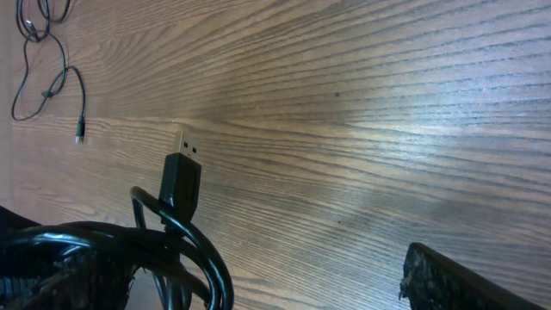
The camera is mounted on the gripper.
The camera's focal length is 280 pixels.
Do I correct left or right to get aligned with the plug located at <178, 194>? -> left
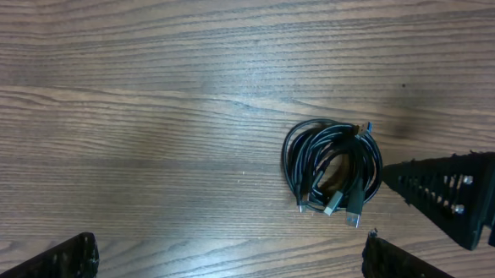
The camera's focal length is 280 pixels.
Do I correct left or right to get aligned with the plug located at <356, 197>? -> right
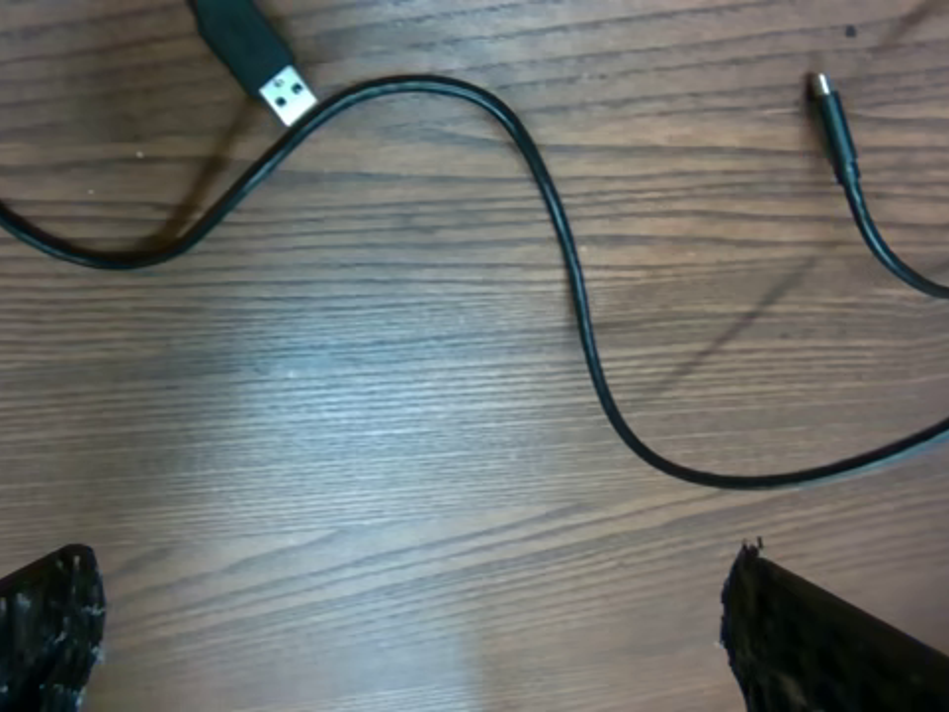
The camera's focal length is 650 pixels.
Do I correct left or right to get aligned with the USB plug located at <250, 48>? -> left
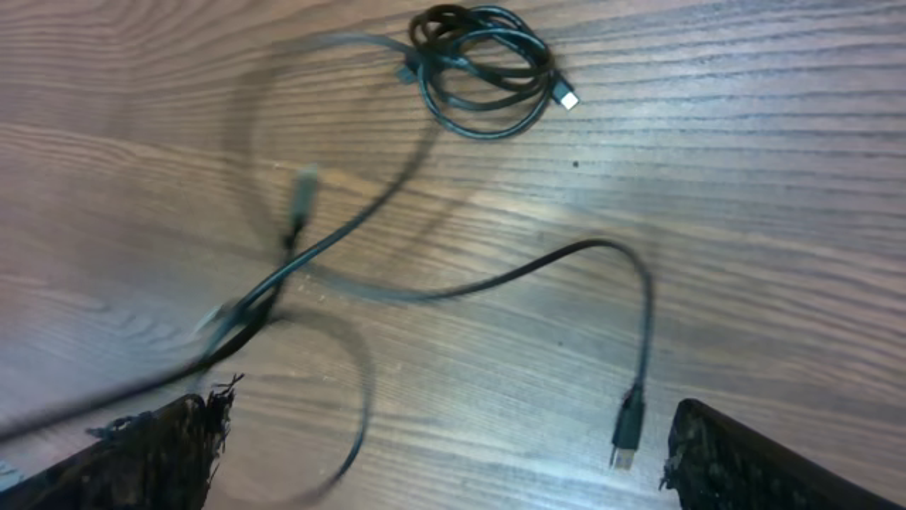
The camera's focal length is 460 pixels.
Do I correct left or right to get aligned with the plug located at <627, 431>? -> right
